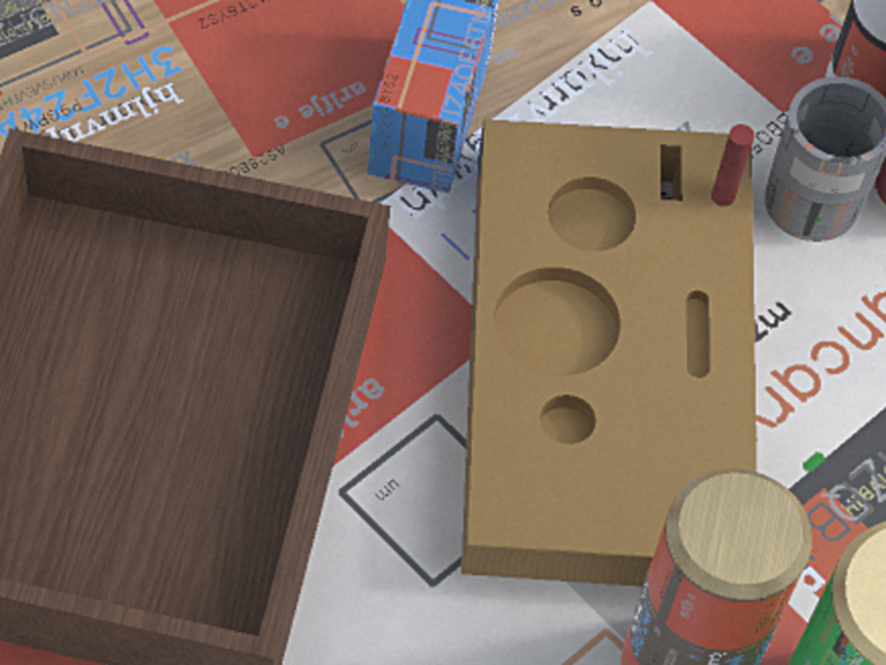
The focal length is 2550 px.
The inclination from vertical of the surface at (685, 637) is 0°.
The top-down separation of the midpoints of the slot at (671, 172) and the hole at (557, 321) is 9 cm.
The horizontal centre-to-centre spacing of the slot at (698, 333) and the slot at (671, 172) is 8 cm.
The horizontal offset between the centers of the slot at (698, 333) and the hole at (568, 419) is 7 cm.
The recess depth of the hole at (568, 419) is 1 cm.
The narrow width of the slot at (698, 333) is 1 cm.
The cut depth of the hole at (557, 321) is 1 cm.
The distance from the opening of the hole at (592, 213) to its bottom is 1 cm.
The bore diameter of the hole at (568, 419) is 2 cm.
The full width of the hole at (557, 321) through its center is 5 cm.
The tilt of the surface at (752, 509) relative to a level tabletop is 0°.
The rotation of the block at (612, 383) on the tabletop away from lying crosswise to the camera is 88°.
